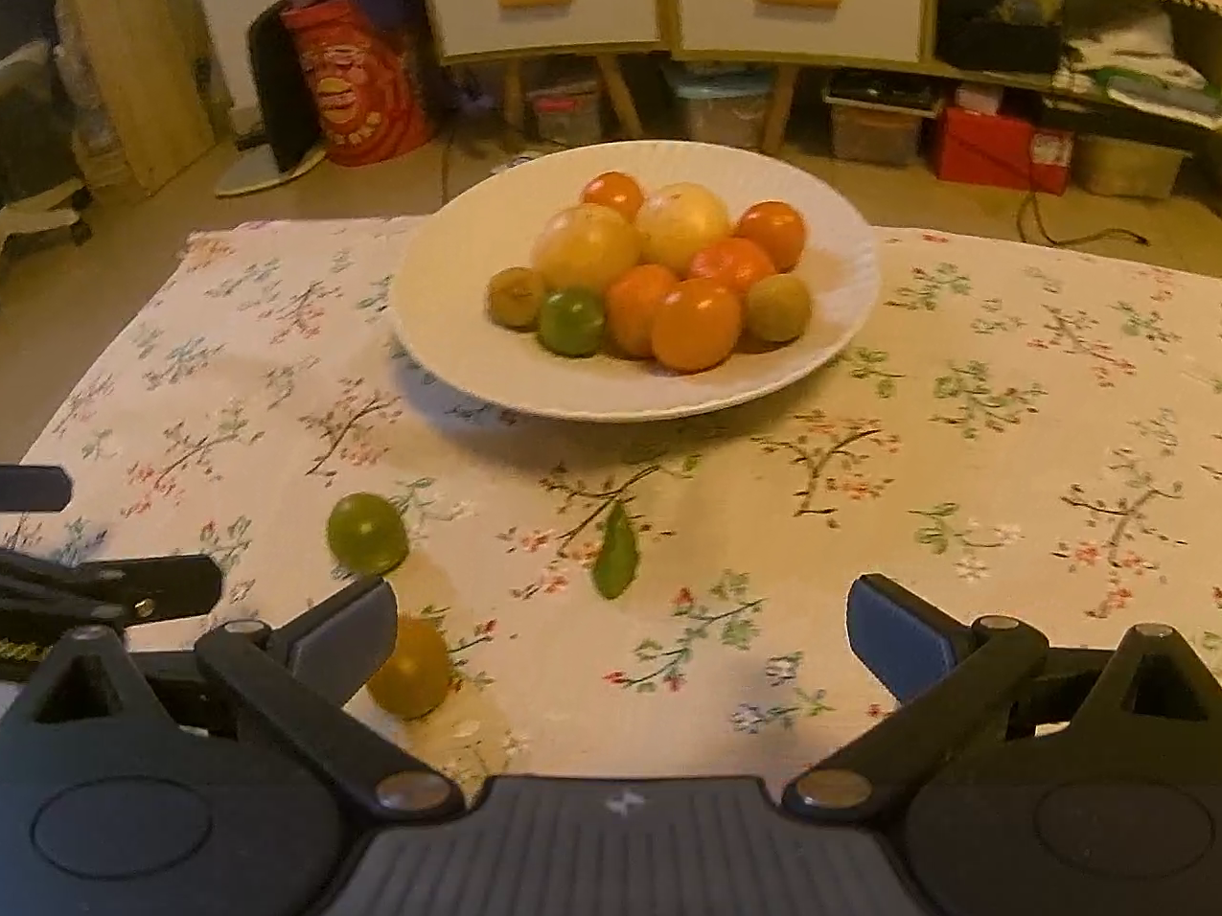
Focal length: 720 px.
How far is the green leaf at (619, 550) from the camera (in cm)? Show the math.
True span ≈ 2.9 cm
Edges: (605, 598), (629, 520)
Span in pixels = √((629 − 605)² + (598 − 520)²) = 82 px
Distance from the camera = focal length × true span ÷ span in pixels = 720 × 2.9 ÷ 82 = 25.5 cm
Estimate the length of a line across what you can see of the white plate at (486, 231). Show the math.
True span ≈ 20.5 cm
Edges: (390, 296), (877, 266)
Span in pixels = √((877 − 390)² + (296 − 266)²) = 488 px
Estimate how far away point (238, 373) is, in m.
0.325
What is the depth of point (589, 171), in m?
0.365
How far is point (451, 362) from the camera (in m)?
0.261
